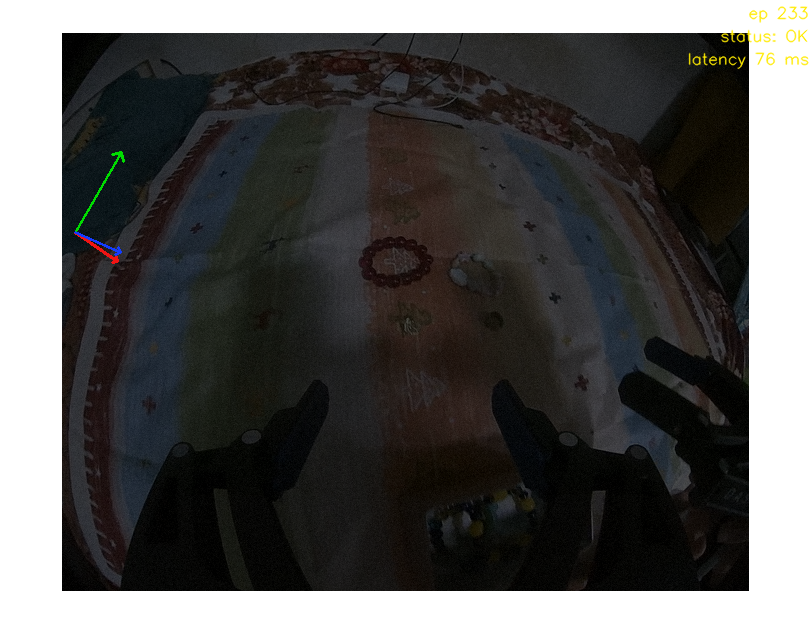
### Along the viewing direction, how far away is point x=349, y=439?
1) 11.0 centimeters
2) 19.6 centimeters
2

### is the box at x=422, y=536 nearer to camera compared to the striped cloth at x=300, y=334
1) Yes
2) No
1

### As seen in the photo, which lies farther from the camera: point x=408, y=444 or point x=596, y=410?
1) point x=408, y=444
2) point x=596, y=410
2

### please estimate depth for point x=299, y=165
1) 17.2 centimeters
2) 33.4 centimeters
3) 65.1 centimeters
2

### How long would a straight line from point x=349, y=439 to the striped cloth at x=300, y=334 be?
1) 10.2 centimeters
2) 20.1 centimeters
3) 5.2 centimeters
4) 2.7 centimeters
1

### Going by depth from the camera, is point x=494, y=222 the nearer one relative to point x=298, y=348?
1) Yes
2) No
2

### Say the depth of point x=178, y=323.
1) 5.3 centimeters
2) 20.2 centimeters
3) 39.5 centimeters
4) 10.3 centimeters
2

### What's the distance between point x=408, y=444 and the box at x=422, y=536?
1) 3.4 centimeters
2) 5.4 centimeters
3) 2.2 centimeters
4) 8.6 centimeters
4

